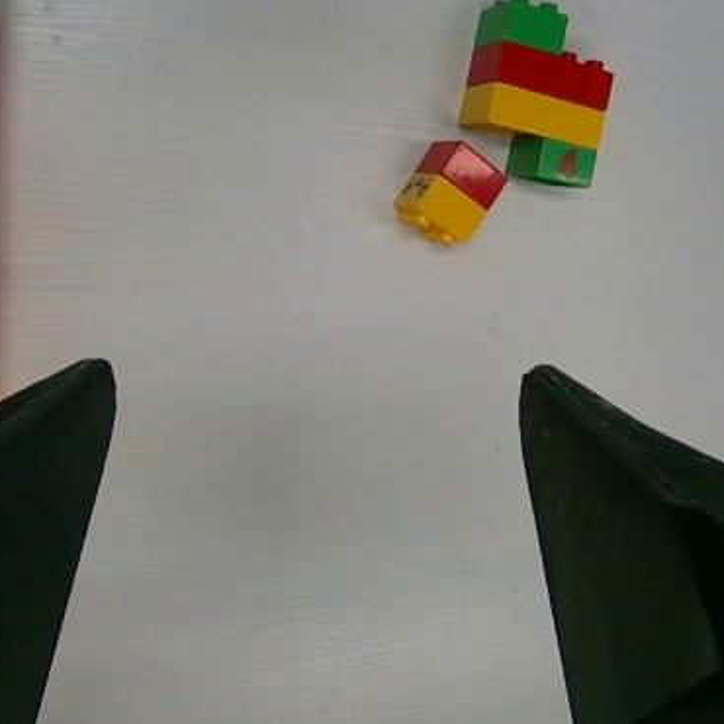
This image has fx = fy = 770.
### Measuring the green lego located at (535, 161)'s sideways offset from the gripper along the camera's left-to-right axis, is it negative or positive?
positive

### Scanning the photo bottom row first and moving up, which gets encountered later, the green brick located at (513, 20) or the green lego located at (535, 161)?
the green brick

